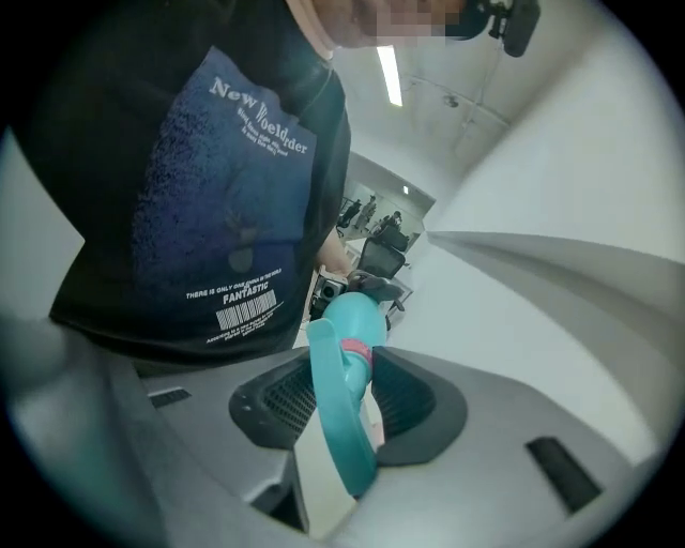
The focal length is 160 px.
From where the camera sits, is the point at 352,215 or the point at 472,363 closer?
the point at 472,363

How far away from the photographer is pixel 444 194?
2794 millimetres

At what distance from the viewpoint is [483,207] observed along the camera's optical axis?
0.834m

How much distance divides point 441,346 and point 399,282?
1.140 m

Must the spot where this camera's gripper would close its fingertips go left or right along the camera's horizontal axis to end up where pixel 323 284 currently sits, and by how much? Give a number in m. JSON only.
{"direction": "left", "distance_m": 0.031}

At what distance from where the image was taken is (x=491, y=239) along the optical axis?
2.151 feet

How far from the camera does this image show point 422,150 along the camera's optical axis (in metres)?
2.715

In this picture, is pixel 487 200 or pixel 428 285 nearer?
pixel 487 200

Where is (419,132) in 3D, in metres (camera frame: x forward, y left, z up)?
(2.601, -1.492, 2.847)

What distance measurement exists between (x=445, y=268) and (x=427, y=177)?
248.0cm

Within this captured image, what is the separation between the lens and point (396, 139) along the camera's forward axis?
2833 millimetres

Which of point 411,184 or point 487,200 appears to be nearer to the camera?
point 487,200

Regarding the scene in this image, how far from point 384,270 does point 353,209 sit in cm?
335.0

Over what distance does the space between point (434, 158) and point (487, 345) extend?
3590 mm

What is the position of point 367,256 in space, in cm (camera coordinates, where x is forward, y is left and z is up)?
(157.1, -20.0, 12.3)

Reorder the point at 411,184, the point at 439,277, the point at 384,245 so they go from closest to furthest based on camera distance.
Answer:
the point at 439,277 < the point at 384,245 < the point at 411,184

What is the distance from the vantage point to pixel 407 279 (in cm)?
202.6

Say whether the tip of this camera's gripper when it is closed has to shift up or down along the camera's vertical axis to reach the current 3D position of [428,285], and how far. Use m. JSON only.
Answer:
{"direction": "down", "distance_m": 0.107}

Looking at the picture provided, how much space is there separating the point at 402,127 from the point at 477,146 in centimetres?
168.2

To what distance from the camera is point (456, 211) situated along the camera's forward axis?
60.21 inches

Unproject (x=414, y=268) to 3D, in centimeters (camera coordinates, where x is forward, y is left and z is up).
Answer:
(256.2, -111.8, 1.1)

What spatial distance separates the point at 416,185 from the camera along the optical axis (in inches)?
116.38

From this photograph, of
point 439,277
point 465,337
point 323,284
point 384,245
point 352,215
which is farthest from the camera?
point 352,215

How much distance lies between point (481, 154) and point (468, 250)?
2.263 metres

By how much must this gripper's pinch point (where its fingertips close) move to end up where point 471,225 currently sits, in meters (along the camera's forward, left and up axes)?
(0.767, -0.807, 0.333)

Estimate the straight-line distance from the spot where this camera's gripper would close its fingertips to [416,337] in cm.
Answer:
106.8

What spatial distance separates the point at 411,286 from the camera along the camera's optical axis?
1.875 m
